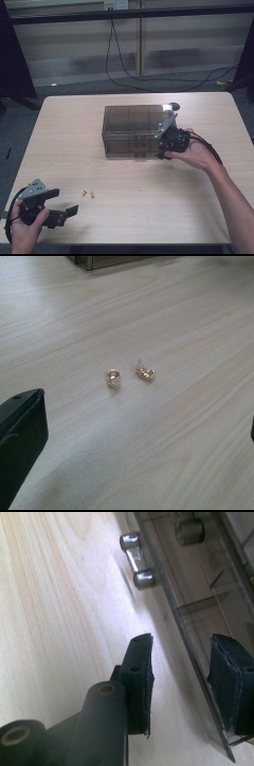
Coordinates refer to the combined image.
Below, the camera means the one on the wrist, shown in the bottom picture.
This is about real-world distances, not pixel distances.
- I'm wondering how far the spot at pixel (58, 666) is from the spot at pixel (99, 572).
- 6.4 cm
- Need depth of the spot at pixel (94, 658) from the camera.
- 13.9 cm
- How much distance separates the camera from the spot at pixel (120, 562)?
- 15.1 cm
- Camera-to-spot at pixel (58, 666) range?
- 13.9 cm
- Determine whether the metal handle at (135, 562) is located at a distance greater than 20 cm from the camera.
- no
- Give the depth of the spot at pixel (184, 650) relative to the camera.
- 13.7 cm
